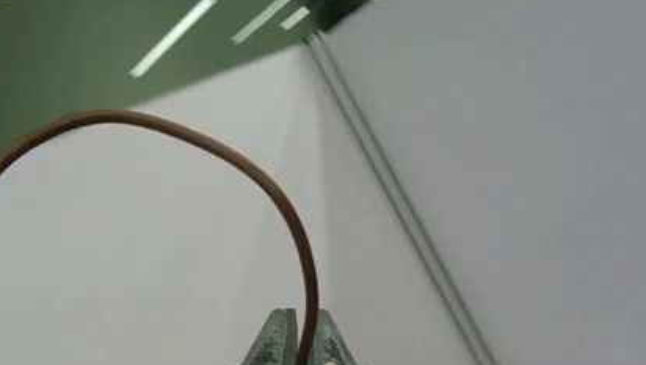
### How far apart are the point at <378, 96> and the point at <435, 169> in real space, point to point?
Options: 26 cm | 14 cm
14 cm

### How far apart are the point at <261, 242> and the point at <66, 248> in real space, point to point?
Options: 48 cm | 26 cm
26 cm

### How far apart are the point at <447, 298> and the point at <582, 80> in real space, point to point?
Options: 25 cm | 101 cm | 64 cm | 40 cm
40 cm

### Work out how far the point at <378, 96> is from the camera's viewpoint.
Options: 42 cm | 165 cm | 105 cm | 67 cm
105 cm

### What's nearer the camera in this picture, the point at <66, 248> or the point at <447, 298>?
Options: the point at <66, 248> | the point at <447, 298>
the point at <66, 248>

